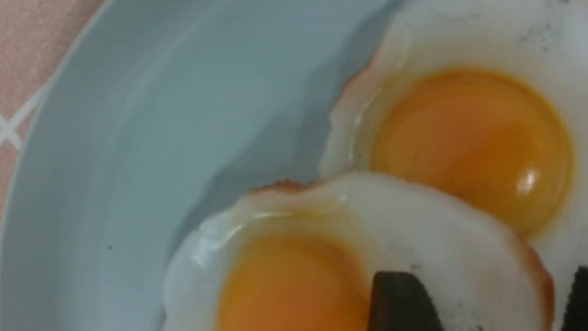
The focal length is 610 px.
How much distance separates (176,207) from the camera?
0.155 m

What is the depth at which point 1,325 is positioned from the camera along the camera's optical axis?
0.144 meters

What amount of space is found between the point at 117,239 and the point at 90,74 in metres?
0.043

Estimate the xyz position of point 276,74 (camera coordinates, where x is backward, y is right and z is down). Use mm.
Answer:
(-151, -4, -22)

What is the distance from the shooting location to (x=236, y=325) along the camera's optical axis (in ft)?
0.420

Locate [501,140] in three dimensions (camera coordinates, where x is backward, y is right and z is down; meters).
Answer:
(-0.126, 0.042, -0.005)

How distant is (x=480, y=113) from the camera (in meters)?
0.128

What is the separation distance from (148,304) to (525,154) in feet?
0.319

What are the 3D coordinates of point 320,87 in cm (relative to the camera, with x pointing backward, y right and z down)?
(-14.9, 0.6, -1.9)

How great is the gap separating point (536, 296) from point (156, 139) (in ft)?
0.309

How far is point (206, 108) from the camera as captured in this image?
153 mm

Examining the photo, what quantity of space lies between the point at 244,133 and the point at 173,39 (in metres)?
0.029

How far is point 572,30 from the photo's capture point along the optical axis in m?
0.129

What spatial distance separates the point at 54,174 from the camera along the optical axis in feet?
0.490

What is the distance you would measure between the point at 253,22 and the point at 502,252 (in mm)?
78

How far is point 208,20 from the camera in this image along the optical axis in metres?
0.149

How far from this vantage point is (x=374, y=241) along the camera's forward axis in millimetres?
126

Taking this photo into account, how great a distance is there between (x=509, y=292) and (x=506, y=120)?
0.034m
